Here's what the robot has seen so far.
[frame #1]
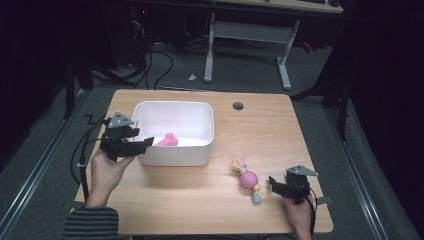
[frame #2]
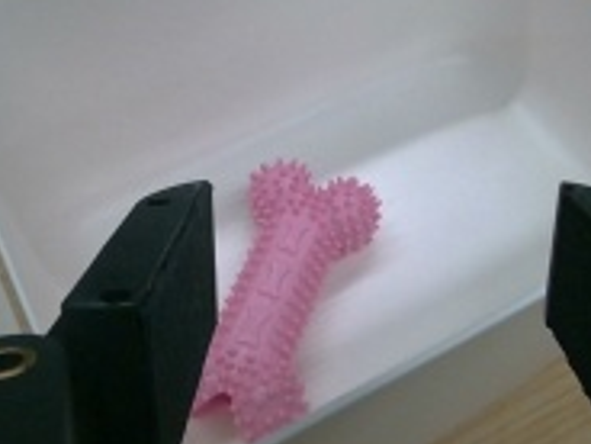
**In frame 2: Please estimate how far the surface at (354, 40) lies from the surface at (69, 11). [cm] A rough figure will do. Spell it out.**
fourteen centimetres

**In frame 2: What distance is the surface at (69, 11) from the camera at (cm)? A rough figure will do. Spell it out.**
twenty-five centimetres

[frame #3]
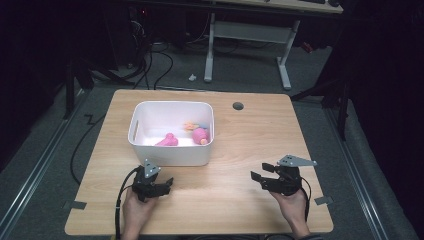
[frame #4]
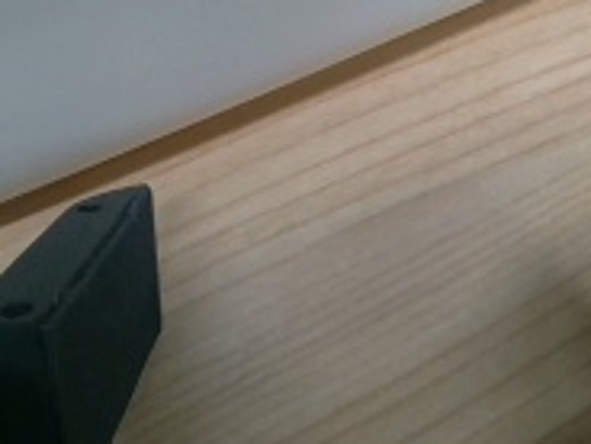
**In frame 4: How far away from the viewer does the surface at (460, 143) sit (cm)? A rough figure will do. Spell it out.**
twelve centimetres

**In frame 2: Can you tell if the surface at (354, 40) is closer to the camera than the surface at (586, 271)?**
no

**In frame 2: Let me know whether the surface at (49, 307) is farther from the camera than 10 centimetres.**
yes

